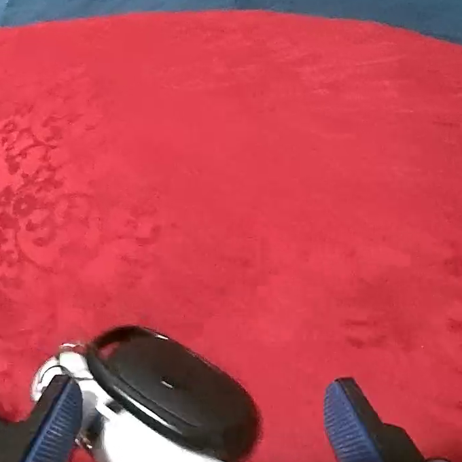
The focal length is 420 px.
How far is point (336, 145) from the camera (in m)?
0.155
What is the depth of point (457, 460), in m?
0.104
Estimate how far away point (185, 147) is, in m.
0.169
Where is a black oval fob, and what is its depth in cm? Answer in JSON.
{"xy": [176, 396], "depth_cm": 12.0}
